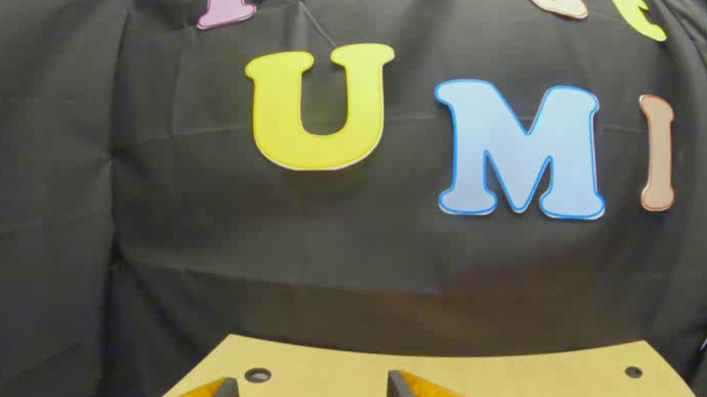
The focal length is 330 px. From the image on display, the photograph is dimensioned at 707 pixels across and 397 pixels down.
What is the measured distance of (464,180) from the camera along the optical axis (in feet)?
2.347

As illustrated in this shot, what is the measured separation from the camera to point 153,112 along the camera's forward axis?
0.845 metres

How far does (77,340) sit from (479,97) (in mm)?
1325

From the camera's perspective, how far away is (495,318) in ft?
2.278

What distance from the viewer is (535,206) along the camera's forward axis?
2.231ft

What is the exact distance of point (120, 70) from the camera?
0.841m

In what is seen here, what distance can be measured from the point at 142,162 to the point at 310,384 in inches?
33.56

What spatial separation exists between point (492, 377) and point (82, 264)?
3.828 feet

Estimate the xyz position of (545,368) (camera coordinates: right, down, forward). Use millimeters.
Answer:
(508, 456, 609)

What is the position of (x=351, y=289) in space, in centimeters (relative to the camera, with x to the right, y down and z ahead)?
(-0.2, 24.7, 74.7)

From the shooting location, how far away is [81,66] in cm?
68.3

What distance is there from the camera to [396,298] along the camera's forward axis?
0.732m

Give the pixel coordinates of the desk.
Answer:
(576, 382)

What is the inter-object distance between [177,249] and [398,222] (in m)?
0.618

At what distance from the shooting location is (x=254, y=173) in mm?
794
